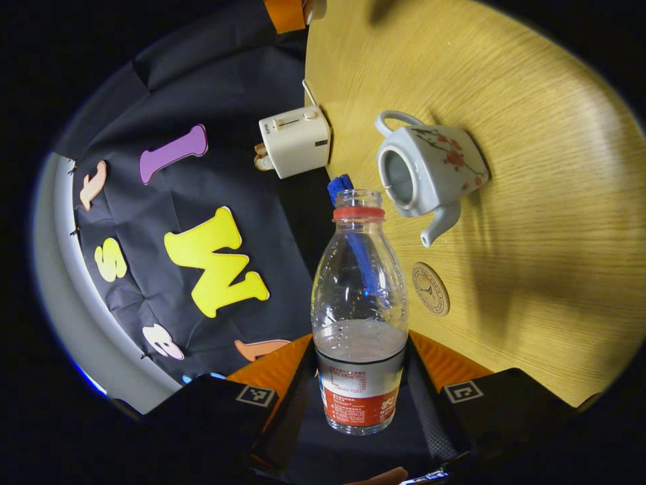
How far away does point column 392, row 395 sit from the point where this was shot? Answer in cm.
The depth is 9.7 centimetres.
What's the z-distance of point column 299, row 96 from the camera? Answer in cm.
That's 49.5 centimetres.
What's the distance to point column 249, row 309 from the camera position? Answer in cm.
I'd estimate 66.0 centimetres.
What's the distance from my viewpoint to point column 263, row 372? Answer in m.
That's 0.086 metres.
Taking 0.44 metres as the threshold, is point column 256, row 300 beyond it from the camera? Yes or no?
Yes
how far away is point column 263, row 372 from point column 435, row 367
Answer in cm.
About 8.6 centimetres apart.
